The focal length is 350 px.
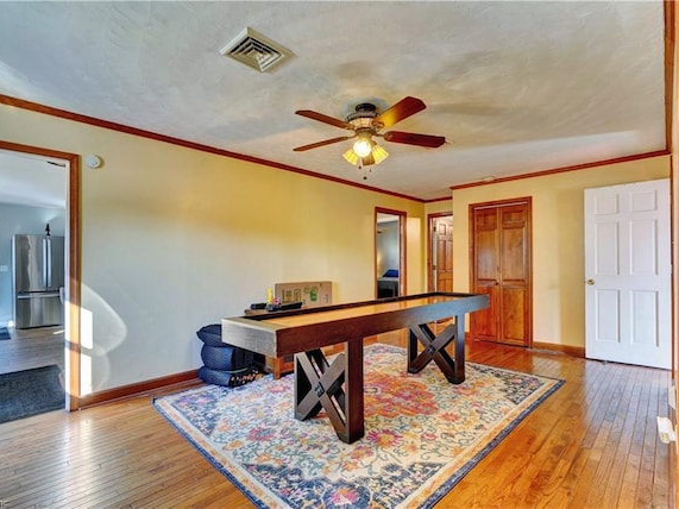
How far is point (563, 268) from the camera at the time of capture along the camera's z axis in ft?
14.8

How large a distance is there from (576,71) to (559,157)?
2.13 metres

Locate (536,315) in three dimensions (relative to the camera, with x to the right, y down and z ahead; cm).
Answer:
(267, 83, 471)

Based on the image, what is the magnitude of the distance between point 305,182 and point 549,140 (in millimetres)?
2837

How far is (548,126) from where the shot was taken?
308 cm

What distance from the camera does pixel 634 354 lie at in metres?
3.81

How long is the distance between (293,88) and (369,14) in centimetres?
86

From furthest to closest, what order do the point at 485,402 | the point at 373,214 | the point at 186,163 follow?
1. the point at 373,214
2. the point at 186,163
3. the point at 485,402

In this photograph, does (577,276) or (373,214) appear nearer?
(577,276)

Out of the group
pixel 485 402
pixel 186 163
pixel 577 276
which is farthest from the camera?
pixel 577 276

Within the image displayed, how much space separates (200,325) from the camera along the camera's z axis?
12.0ft

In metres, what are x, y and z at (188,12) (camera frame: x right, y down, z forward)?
(-0.73, -1.17, 1.73)

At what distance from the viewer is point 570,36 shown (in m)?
1.84

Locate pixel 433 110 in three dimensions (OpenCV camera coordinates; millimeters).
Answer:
(739, -1134, 2753)

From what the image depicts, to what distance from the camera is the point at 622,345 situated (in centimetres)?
388

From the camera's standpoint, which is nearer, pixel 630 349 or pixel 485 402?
pixel 485 402

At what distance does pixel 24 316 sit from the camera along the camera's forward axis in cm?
655

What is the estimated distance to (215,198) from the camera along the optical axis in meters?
3.78

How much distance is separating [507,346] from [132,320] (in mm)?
4587

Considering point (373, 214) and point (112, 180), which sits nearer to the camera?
point (112, 180)

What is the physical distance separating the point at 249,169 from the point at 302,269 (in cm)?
142

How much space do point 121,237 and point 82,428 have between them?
5.01ft

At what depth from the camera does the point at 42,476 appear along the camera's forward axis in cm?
206
